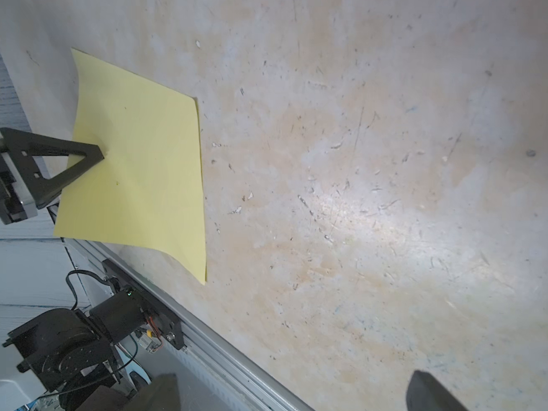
From the hand's current position, the yellow paper at x=135, y=202 is to the left.
The range from the camera to the yellow paper at x=135, y=202 is 33.6cm.
